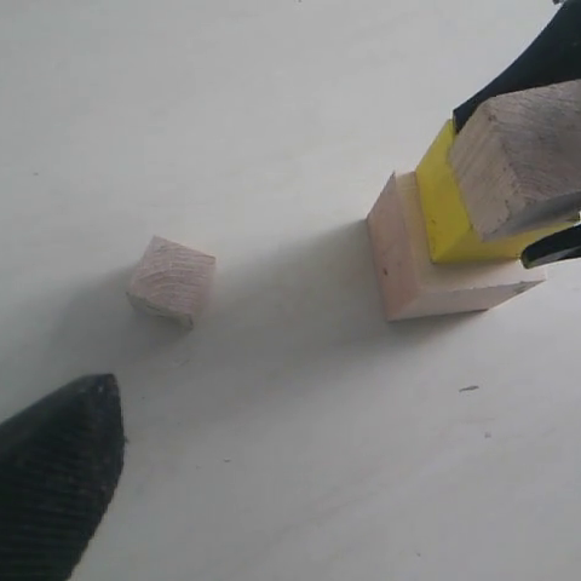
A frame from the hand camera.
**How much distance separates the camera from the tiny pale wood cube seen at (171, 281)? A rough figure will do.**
Roughly 35 cm from the viewpoint.

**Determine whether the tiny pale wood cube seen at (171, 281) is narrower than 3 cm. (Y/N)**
N

